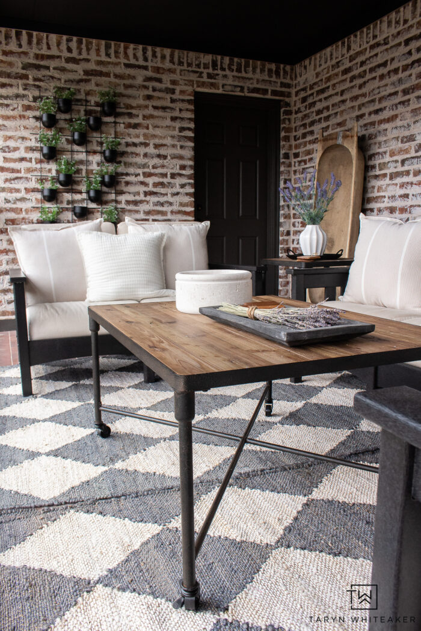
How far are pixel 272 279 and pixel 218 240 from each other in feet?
2.55

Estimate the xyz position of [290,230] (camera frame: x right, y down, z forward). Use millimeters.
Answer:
(923, -978, 5574)

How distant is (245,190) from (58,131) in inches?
82.6

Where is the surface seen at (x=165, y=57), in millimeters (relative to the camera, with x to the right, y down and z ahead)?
(-451, -2595, 4883)

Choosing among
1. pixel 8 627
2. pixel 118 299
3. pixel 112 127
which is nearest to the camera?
pixel 8 627

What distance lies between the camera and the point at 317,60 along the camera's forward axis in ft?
16.2

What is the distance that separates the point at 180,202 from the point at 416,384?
3.66 m

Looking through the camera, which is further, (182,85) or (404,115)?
(182,85)

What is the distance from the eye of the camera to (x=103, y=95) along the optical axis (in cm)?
462

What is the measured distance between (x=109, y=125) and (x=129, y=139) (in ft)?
0.74

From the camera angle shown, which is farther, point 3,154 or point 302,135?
point 302,135

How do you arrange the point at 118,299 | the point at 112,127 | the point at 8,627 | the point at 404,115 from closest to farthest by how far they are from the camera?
the point at 8,627
the point at 118,299
the point at 404,115
the point at 112,127

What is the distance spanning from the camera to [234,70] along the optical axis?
5164 millimetres

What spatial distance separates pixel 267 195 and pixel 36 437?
438 cm

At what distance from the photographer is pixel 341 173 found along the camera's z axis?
455cm

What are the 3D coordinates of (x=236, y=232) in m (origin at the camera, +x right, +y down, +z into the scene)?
(0.30, -0.96, 5.56)

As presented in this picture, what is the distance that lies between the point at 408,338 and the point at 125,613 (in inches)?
36.1

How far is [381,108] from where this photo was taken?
4.14m

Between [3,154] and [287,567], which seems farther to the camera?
[3,154]

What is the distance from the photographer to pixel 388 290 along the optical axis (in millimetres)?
2461

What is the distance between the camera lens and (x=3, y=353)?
3.47 m

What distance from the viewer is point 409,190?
12.8 feet

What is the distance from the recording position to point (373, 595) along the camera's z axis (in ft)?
1.68
